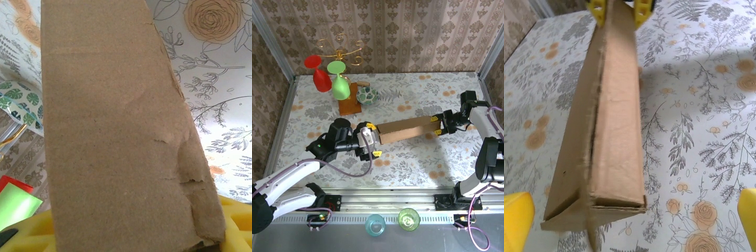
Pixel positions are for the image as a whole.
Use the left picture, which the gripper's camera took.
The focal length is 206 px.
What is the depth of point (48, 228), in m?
0.07
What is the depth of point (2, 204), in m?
0.40
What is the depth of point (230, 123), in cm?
22.2
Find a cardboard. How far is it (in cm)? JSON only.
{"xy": [114, 131], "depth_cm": 6.5}
